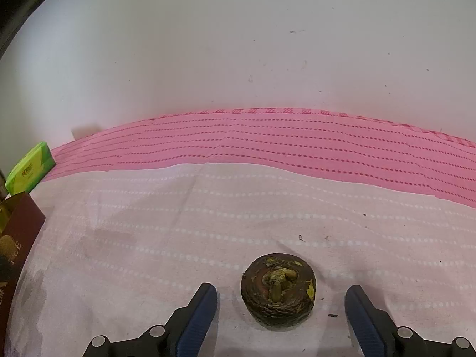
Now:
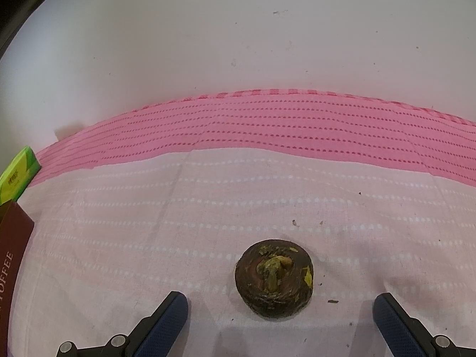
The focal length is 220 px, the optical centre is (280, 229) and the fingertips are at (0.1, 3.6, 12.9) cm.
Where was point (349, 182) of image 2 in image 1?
[355, 202]
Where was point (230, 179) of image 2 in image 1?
[242, 193]
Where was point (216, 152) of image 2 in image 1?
[229, 166]
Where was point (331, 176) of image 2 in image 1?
[338, 195]
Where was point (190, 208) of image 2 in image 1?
[202, 218]
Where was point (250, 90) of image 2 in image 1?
[265, 108]
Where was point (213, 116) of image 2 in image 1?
[228, 131]
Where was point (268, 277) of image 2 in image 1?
[273, 288]
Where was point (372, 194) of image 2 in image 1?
[377, 214]
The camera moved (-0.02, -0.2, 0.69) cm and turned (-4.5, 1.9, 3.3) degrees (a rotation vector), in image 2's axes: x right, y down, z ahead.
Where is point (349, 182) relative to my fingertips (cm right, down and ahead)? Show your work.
In image 1: (355, 202)
Lens distortion: small
Corrected for the turn = (355, 202) rotated by (4.5, -1.9, -3.3) degrees = (346, 181)
Disparity in x = 346 - 349 = -3 px, too small to triangulate
Depth by eye ≈ 16.0 cm
Right of the camera ≈ 5.2 cm
Down from the camera ≈ -3.6 cm
Offset = (right, down, depth) - fingertips = (5.2, -3.6, 16.0) - (0.1, 3.6, 12.9) = (5.1, -7.2, 3.1) cm
Between the fingers? no
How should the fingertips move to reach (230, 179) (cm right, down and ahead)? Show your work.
In image 1: (242, 193)
Lens distortion: small
Corrected for the turn = (242, 193) rotated by (4.5, -1.9, -3.3) degrees = (231, 177)
Disparity in y = 177 - 179 = -2 px, too small to triangulate
Depth by eye ≈ 15.8 cm
Right of the camera ≈ -3.7 cm
Down from the camera ≈ -3.7 cm
Offset = (right, down, depth) - fingertips = (-3.7, -3.7, 15.8) - (0.1, 3.6, 12.9) = (-3.8, -7.3, 2.9) cm
Between the fingers? no
